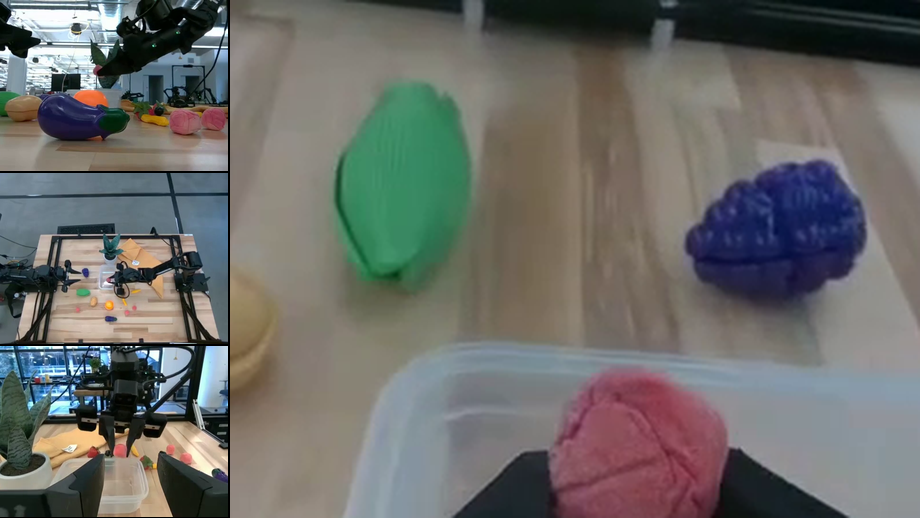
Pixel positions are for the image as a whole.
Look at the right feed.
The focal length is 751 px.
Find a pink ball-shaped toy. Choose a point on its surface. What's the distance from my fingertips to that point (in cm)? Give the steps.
Where the fingertips would meet: pixel (630, 476), depth ≈ 10.9 cm
Pink ball-shaped toy: pixel (638, 479), depth ≈ 9.1 cm
Forward = object depth - fingertip depth = 9.1 - 10.9 = -1.8 cm
Right of the fingertips ≈ -0.1 cm
Down from the fingertips ≈ -0.3 cm
Straight-line distance = √(forward² + right² + down²) = √((-1.8)² + (-0.1)² + (-0.3)²) = 1.8 cm
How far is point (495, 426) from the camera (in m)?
0.191
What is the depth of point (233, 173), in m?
0.304
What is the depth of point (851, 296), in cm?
29.7
